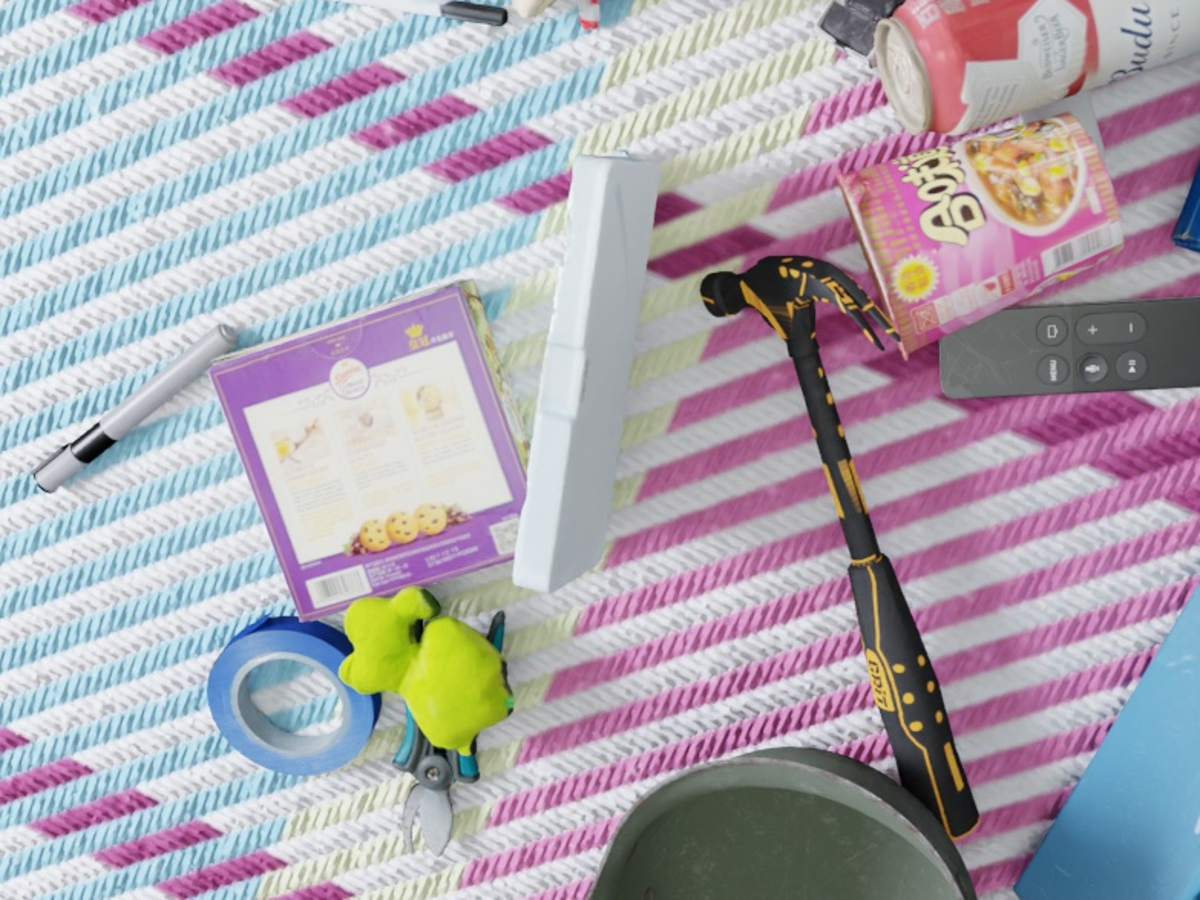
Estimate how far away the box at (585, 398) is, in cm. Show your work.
Edge pixels: (618, 155), (554, 589)
Physical size across the line of sight: about 20.9 cm
Apparent size = sqrt((618 - 554)^2 + (589 - 155)^2) = 439 px
Focal length: about 1410 px
Depth = focal length * physical size / apparent size = 1410 * 20.9 / 439 = 67.1 cm
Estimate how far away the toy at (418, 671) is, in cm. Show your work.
Edge pixels: (347, 608), (506, 718)
Physical size across the line of sight: about 10.1 cm
Apparent size = sqrt((506 - 347)^2 + (718 - 608)^2) = 193 px
Depth = focal length * physical size / apparent size = 1410 * 10.1 / 193 = 73.8 cm
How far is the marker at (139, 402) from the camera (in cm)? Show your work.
Edge pixels: (38, 485), (237, 331)
Physical size across the line of sight: about 13.7 cm
Apparent size = sqrt((237 - 38)^2 + (485 - 331)^2) = 252 px
Depth = focal length * physical size / apparent size = 1410 * 13.7 / 252 = 76.7 cm
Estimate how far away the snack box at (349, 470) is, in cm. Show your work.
Edge pixels: (253, 496), (512, 409)
Physical size across the line of sight: about 14.3 cm
Apparent size = sqrt((512 - 253)^2 + (496 - 409)^2) = 273 px
Depth = focal length * physical size / apparent size = 1410 * 14.3 / 273 = 73.9 cm
